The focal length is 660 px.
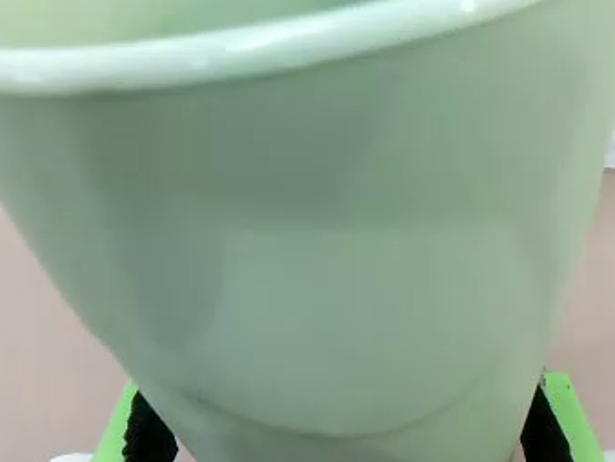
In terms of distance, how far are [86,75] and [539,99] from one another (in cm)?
3.4

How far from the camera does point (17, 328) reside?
0.242 m

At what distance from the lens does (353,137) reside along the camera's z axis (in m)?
0.046

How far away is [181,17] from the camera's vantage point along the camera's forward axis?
0.353 feet

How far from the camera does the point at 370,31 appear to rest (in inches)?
1.61

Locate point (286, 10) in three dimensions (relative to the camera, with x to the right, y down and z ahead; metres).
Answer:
(-0.004, -0.040, 0.114)

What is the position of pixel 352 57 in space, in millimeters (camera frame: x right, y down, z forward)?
(3, -11, 41)

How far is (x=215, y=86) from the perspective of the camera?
0.138ft

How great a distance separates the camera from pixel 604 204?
0.239m

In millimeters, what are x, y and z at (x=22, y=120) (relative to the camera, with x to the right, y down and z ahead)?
(-22, -8, 47)

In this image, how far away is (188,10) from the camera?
0.355 ft

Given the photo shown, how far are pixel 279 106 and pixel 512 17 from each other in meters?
0.017

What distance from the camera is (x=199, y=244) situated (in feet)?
0.172

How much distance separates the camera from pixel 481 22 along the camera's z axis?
4.1 centimetres
